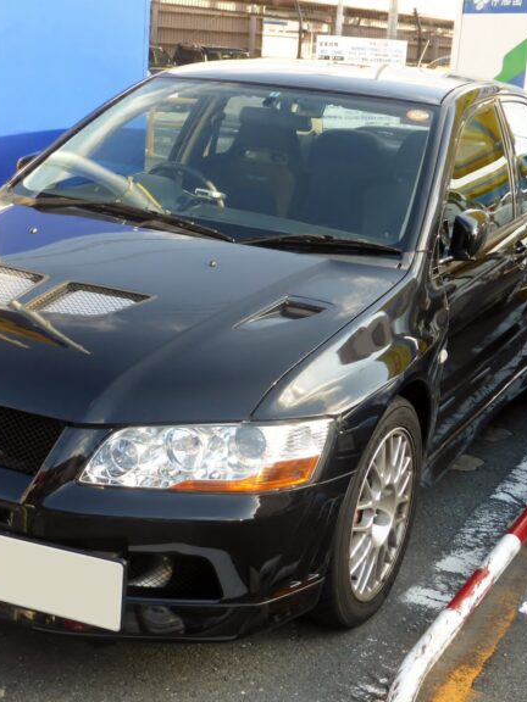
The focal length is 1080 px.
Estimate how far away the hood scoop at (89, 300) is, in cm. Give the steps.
Endpoints: (29, 308), (149, 297)
Real size ≈ 30.2 cm
Size in pixels = sqrt((149 - 29)^2 + (308 - 297)^2) = 121 px
Distance from the camera = focal length * real size / size in pixels = 1080 * 30.2 / 121 = 269.6 cm
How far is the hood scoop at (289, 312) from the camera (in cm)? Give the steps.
Endpoints: (241, 322), (328, 307)
Real size ≈ 21.3 cm
Size in pixels = sqrt((328 - 241)^2 + (322 - 307)^2) = 88 px
Distance from the camera = focal length * real size / size in pixels = 1080 * 21.3 / 88 = 261.4 cm
